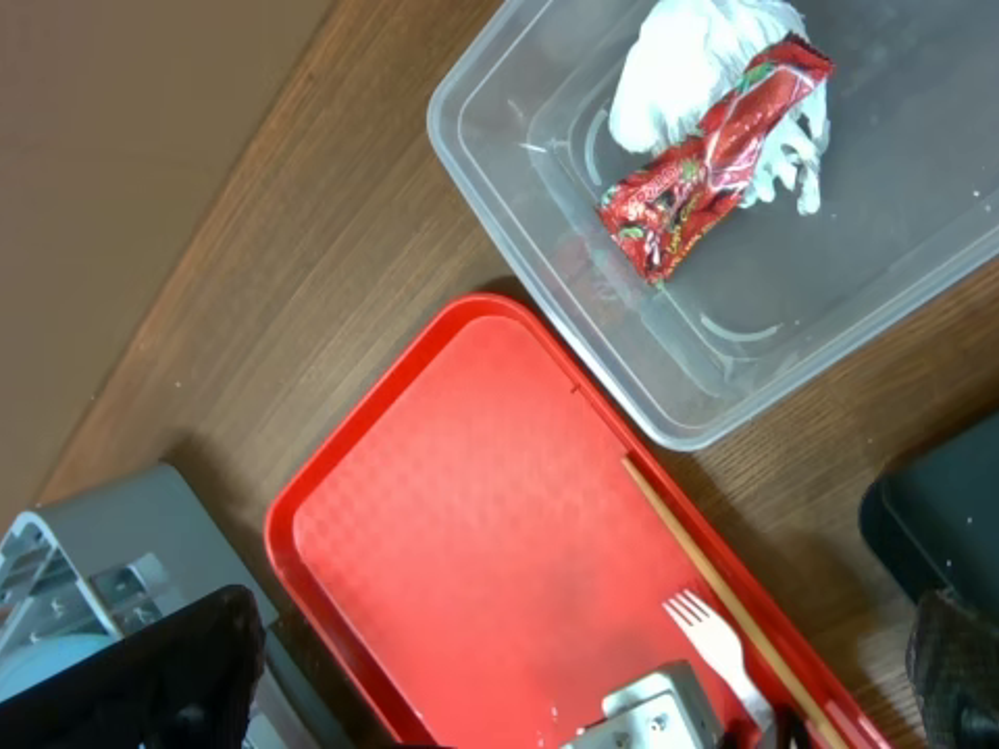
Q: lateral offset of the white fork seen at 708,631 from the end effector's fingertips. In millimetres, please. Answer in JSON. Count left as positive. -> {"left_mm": -68}
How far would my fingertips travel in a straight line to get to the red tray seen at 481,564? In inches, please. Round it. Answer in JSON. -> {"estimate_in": 14}
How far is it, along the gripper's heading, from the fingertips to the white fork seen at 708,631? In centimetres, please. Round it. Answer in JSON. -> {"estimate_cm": 21}
